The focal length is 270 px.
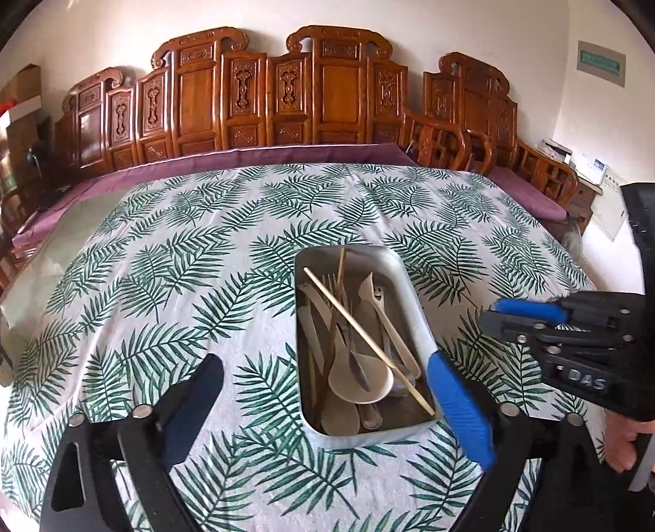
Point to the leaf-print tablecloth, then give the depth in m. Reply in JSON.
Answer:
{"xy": [153, 290], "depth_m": 0.311}

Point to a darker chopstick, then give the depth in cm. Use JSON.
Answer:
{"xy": [341, 268], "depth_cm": 29.6}

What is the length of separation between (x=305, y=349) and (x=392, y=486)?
157 millimetres

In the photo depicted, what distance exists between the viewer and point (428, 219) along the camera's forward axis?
483 mm

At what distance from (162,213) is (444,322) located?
0.54 meters

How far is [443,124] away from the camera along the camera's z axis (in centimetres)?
84.4

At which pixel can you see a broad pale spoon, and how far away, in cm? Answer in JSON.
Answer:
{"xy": [359, 379], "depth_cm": 21.3}

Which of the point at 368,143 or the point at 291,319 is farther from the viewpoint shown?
the point at 368,143

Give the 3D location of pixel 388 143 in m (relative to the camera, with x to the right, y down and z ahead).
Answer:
(0.312, -0.635, 1.250)

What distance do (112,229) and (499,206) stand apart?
0.92 metres

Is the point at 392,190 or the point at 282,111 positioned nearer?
the point at 392,190

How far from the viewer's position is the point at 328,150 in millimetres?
1101

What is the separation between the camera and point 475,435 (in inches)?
2.60

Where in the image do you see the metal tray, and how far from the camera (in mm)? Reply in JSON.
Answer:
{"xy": [407, 290], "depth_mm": 276}

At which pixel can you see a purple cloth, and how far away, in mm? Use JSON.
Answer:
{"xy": [283, 155], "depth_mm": 1036}

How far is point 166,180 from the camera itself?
0.59 meters

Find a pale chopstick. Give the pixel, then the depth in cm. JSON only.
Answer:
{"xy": [366, 338], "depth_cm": 24.1}

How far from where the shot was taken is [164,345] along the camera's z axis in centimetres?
25.1

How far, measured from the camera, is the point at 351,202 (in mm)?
509

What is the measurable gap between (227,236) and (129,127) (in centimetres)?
126.1

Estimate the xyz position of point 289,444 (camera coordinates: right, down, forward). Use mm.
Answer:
(-33, 151, 190)

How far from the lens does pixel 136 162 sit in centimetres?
107.3

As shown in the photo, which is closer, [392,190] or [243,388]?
[243,388]
